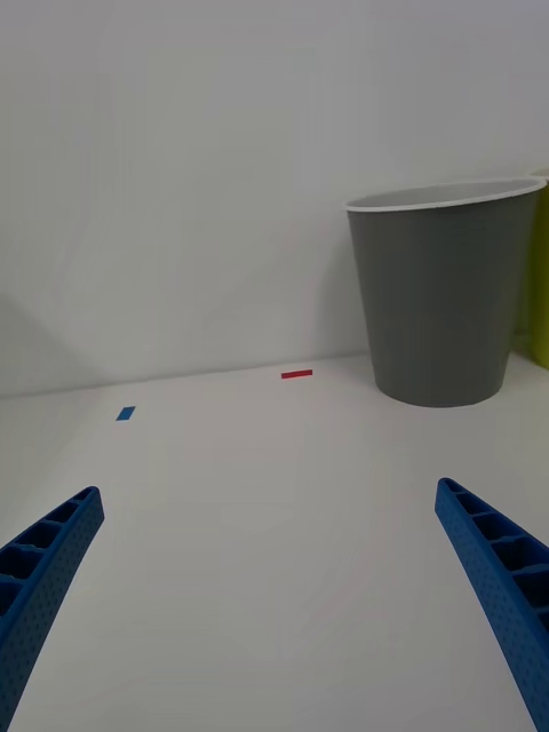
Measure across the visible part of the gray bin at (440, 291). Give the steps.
Real size ≈ 28.0 cm
Opposite edges: (444, 184), (474, 402)
Apparent size = √((474 − 444)² + (402 − 184)²) = 220 px
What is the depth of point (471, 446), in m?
0.45
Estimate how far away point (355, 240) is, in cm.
49.7
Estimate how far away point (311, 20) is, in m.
0.51
